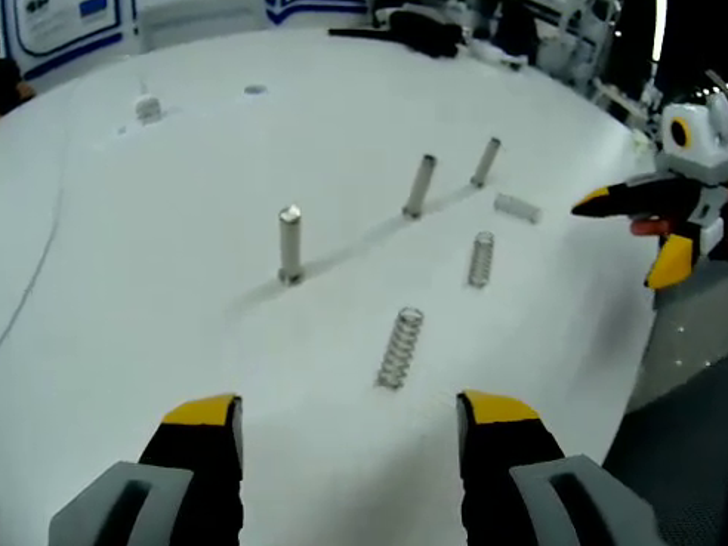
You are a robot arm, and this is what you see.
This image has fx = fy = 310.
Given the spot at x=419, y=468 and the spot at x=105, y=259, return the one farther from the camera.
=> spot at x=105, y=259
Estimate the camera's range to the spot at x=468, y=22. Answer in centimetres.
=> 178.1
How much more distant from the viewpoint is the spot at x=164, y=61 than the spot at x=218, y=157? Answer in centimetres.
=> 22.3
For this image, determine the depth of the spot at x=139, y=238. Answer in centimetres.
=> 20.3
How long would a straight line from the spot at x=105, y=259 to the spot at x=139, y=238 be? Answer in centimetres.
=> 3.5
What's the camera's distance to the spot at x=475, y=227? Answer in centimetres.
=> 27.6
